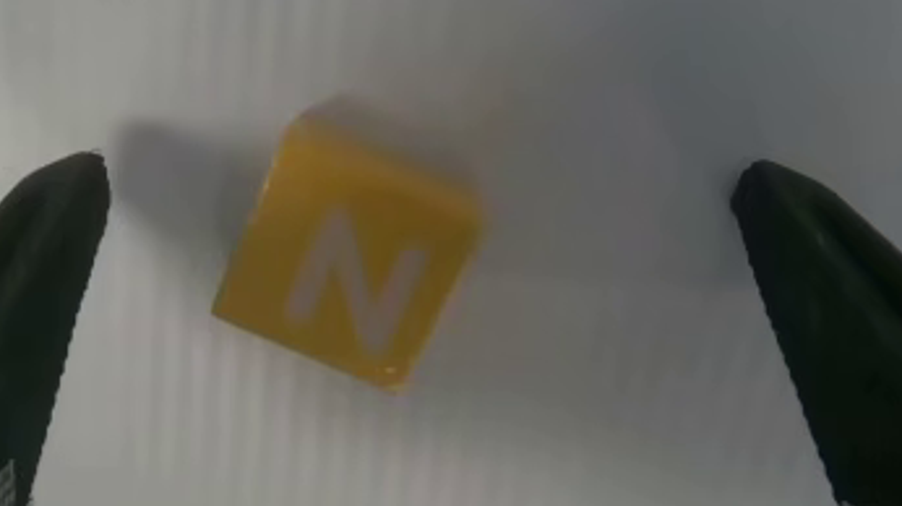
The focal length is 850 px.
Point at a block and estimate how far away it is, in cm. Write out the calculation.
Pixel: (361, 236)
Edges: (309, 354), (397, 150)
Apparent size = √((397 - 309)² + (354 - 150)²) = 222 px
Actual size ≈ 3.2 cm
Distance from the camera = focal length · actual size / apparent size = 850 · 3.2 / 222 = 12.3 cm
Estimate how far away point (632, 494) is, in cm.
13.8
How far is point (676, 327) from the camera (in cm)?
13.0
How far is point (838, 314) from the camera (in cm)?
9.6
